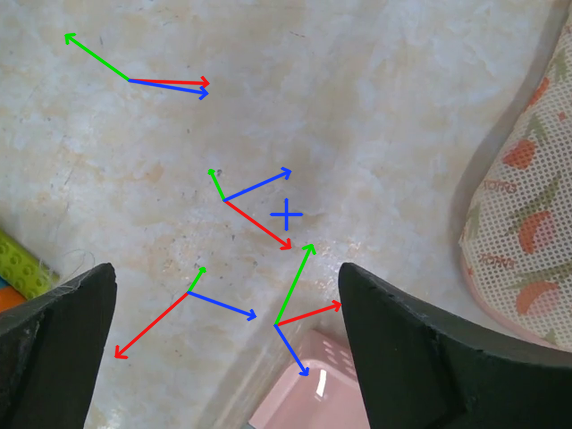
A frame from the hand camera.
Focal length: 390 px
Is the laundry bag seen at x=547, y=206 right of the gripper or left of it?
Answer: right
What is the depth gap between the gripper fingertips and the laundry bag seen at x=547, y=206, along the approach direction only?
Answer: 0.091 m
